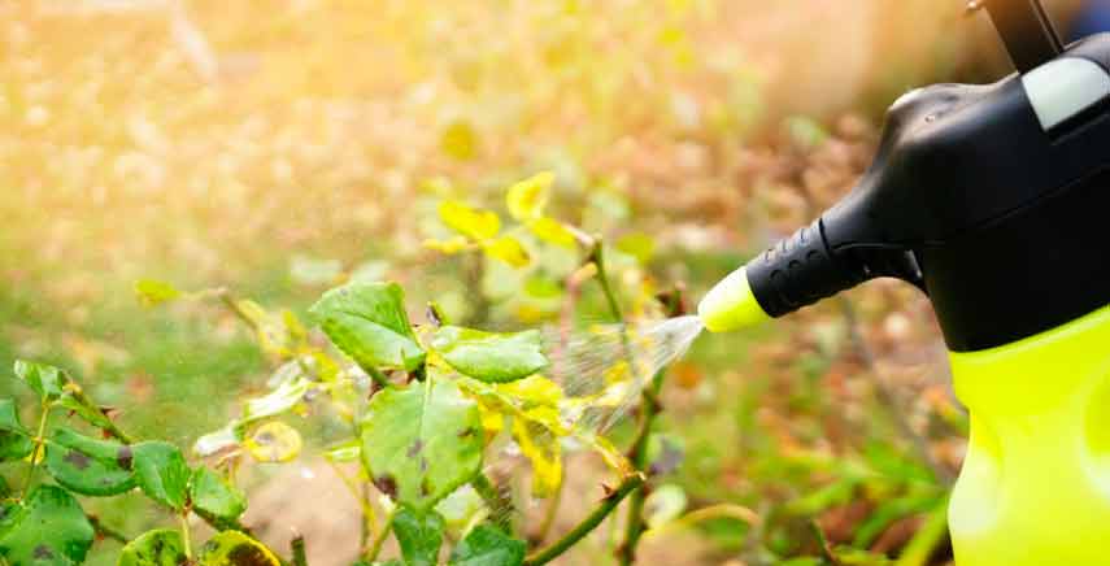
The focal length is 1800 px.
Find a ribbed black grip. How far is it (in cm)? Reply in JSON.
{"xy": [796, 273], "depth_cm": 65.9}
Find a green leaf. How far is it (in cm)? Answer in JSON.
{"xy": [421, 442], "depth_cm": 56.9}
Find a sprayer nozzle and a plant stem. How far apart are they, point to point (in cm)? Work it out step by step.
Sprayer nozzle: pixel (731, 305), depth ~ 67.9 cm
Plant stem: pixel (38, 444), depth ~ 60.8 cm
Offset across the image ~ 24.5 cm
Depth offset = 67.9 - 60.8 = 7.1 cm
Distance = sqrt(offset across the image**2 + depth offset**2) = sqrt(24.5**2 + 7.1**2) = 25.5 cm
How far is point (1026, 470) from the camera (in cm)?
64.8
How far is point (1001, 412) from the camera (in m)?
0.651
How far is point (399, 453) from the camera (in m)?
0.568
